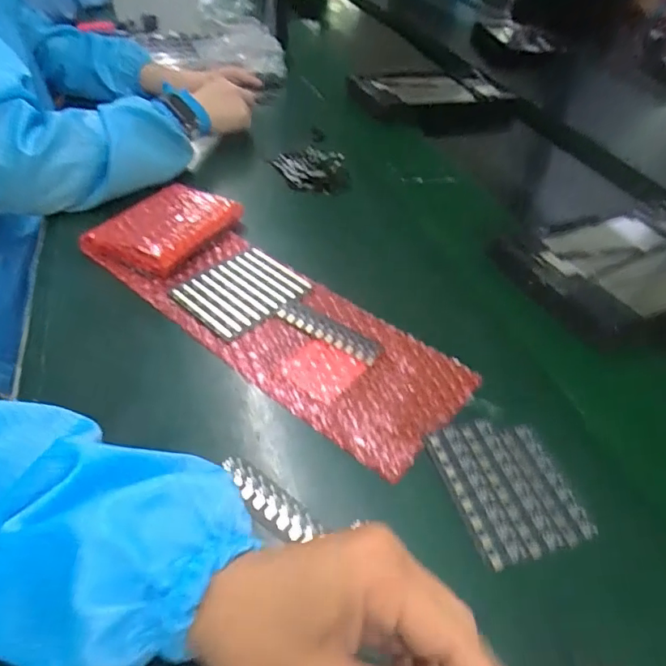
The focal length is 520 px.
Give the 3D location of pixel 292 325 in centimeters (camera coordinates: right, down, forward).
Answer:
(-3.4, -0.6, 43.0)

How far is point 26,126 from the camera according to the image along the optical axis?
1.704 ft

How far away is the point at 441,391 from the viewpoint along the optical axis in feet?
1.26

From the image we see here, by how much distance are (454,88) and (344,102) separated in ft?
0.64

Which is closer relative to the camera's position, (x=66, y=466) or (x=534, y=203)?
(x=66, y=466)

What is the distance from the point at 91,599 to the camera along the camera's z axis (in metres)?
0.19

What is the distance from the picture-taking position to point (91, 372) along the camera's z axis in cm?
40.7

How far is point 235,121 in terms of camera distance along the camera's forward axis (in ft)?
2.41

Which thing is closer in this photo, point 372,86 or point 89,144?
point 89,144

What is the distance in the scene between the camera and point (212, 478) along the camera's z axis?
0.24 metres

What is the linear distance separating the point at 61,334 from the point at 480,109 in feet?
2.23

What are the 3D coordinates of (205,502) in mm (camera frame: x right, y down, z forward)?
(-56, 74, 230)

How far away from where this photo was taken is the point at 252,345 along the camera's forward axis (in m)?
0.41

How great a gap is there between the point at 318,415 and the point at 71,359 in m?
0.20

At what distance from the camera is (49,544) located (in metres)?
0.20

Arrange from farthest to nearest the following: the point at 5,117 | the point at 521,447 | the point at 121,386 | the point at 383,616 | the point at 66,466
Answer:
1. the point at 5,117
2. the point at 121,386
3. the point at 521,447
4. the point at 66,466
5. the point at 383,616

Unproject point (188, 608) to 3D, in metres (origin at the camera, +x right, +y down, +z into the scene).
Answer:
(-0.053, 0.101, 0.193)

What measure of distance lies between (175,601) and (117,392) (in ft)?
0.77

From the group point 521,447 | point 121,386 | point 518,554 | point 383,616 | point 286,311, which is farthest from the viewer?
point 286,311

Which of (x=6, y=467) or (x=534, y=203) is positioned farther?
(x=534, y=203)

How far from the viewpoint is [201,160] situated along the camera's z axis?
0.66 meters

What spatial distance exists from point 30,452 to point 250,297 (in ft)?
0.74

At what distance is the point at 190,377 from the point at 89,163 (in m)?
0.30
